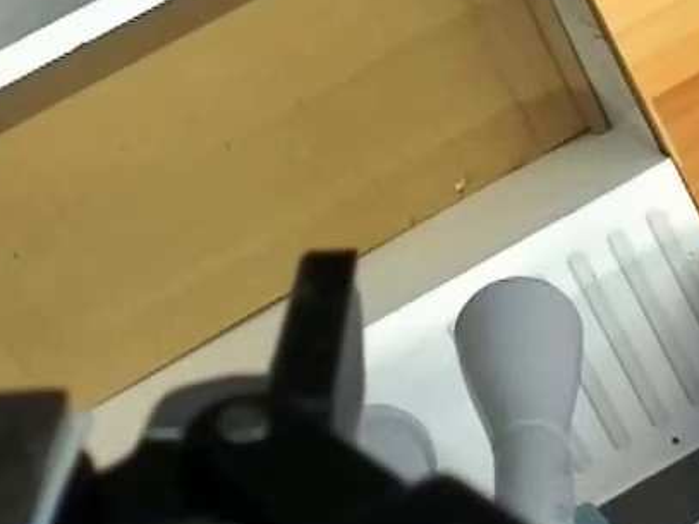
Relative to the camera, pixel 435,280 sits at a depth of 51.5cm.
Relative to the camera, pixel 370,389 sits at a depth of 51.5cm.
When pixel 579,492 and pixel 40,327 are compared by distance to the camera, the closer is pixel 579,492.
